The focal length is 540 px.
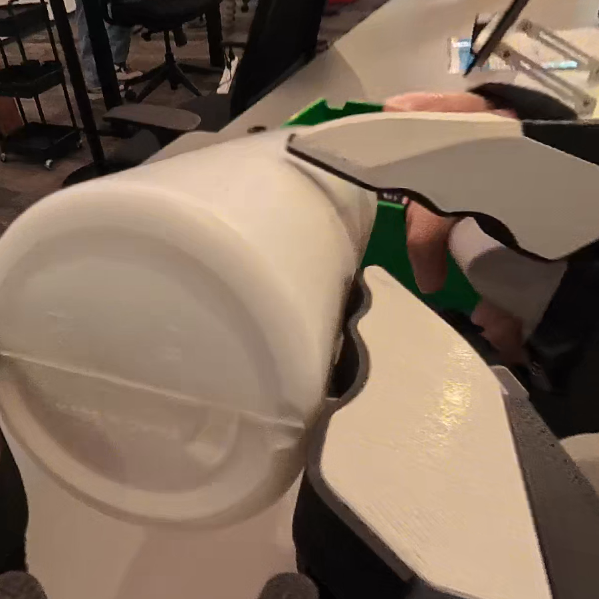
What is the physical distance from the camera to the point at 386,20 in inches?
57.09

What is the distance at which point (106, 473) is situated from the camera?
11.1 cm

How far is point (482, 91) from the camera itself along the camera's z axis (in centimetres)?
22.2

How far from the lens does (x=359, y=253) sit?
0.15 metres

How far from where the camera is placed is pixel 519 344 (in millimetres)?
205

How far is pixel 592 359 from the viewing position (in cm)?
19.0

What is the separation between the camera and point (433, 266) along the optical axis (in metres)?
0.23

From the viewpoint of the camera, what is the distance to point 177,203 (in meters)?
0.09

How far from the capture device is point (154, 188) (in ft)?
0.29
